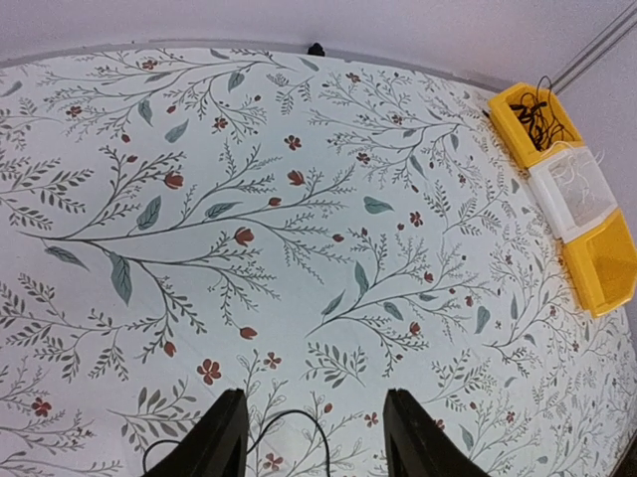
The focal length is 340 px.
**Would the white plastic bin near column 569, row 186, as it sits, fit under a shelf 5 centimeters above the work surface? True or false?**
False

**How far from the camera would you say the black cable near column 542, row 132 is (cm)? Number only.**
46.8

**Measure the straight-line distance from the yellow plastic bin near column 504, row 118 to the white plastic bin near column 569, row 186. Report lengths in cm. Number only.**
14.5

